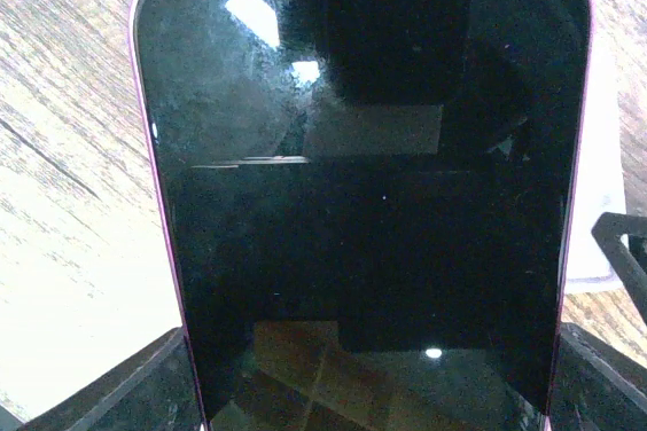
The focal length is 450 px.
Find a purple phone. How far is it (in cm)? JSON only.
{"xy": [363, 110], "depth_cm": 7.0}
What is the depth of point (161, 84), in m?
0.07
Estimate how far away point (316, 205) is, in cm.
7.4
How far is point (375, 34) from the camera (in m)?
0.07
